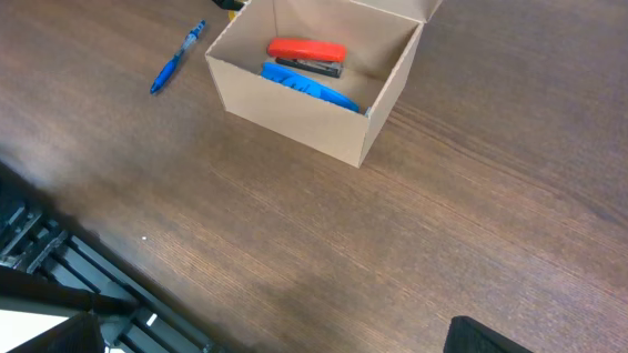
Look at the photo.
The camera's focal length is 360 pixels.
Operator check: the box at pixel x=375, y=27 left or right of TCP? right
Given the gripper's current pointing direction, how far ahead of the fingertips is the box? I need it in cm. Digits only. 38.1
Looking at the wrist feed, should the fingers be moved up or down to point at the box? up
